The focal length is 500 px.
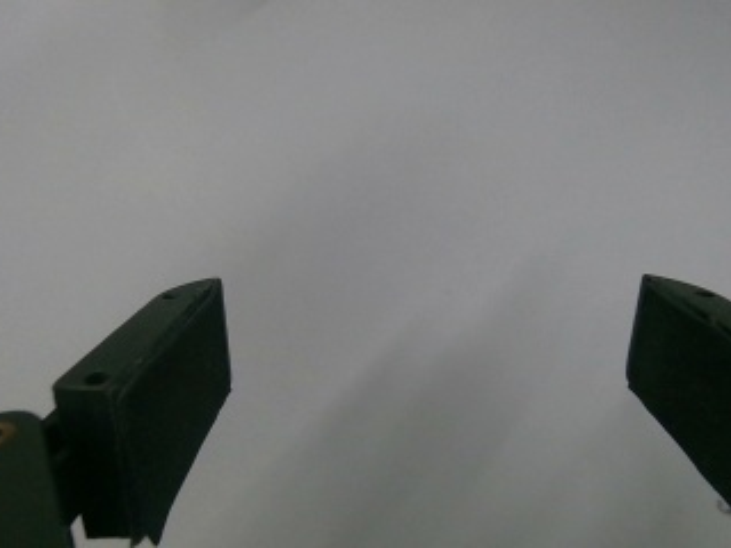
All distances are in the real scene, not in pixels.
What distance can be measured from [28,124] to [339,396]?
0.658 ft

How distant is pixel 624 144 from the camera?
0.547 ft

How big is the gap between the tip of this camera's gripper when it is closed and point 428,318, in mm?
38

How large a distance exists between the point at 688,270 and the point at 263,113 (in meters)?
0.165

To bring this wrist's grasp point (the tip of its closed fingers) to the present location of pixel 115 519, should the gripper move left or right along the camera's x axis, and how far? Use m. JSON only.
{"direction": "left", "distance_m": 0.046}

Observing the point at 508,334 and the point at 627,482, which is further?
the point at 508,334

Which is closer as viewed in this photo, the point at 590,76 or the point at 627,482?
the point at 627,482

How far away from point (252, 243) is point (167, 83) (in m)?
0.104

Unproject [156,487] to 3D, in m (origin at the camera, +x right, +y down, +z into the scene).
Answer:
(-0.030, 0.031, 0.071)

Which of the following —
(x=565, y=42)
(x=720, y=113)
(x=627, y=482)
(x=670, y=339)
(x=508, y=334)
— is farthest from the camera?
(x=565, y=42)

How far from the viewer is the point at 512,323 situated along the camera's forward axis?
0.475ft

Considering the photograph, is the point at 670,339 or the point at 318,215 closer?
the point at 670,339

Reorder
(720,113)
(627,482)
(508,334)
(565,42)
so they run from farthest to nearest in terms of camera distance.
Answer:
(565,42) → (720,113) → (508,334) → (627,482)

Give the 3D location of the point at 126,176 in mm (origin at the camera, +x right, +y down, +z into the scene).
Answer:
(-97, -39, 203)

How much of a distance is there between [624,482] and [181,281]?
147mm

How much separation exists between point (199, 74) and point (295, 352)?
145 millimetres

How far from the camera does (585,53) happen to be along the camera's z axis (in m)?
0.189

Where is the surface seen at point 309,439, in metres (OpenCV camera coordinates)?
(-0.016, 0.047, 0.140)

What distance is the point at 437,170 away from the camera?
0.577 ft

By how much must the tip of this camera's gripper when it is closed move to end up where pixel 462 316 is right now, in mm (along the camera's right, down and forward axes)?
(17, 5, 35)

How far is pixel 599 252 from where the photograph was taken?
150mm

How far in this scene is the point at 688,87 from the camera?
173mm

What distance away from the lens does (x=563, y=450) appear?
0.126 meters

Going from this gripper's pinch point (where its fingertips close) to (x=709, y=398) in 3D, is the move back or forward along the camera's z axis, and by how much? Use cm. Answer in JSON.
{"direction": "back", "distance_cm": 3.7}

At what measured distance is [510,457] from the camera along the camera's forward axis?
128 mm

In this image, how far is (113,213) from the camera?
194 mm

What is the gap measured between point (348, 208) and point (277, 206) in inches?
1.05
